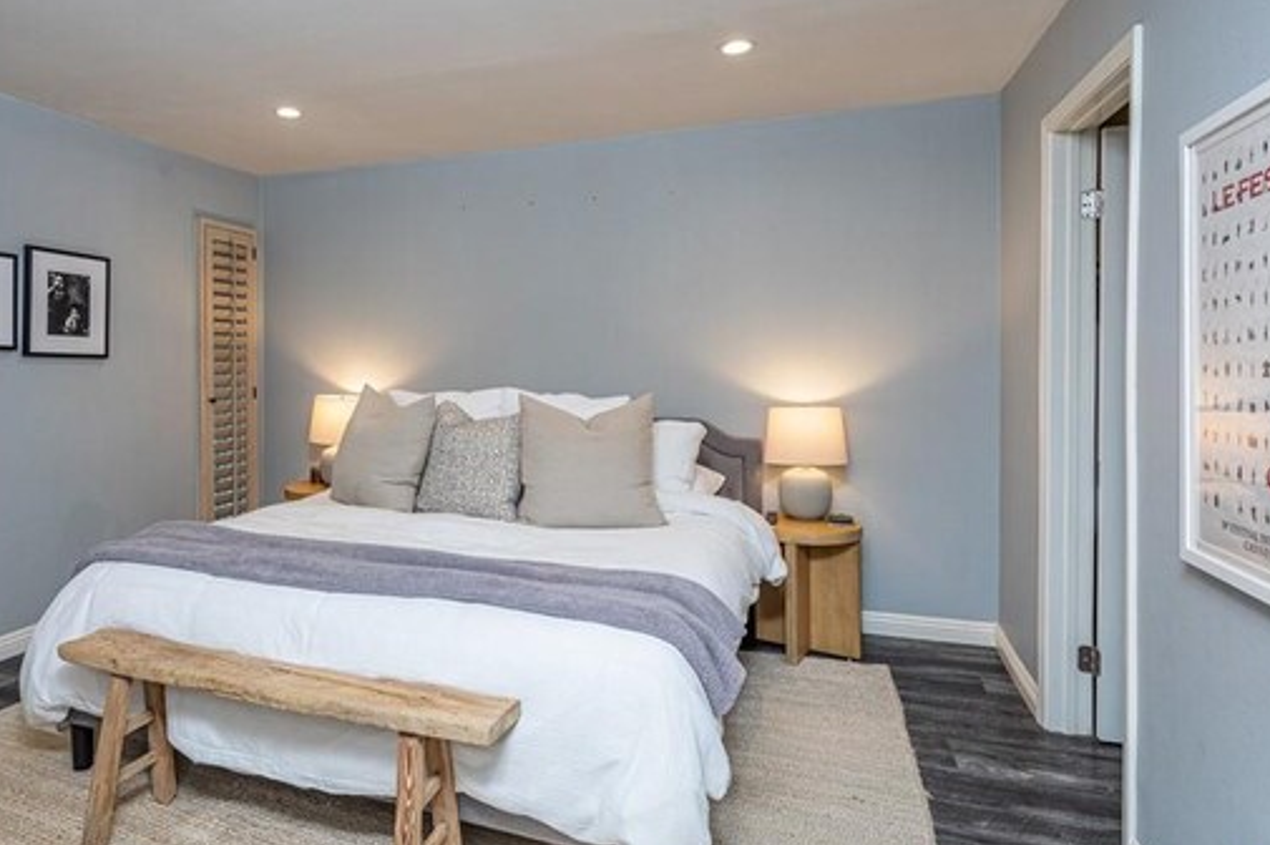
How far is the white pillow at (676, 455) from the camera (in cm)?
334.6
